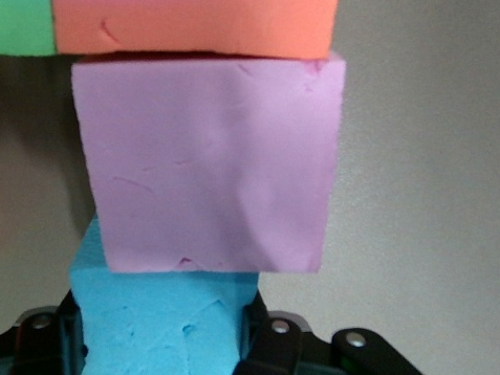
**How broad is the purple block at x=213, y=151? Use a full sentence.**
To grasp the purple block at x=213, y=151, the gripper must open about 5.4 centimeters.

**How far away does the purple block at x=213, y=151 sit from the point where this was shot? Use a full sentence.**
The range from the camera to the purple block at x=213, y=151 is 8.7 centimeters.

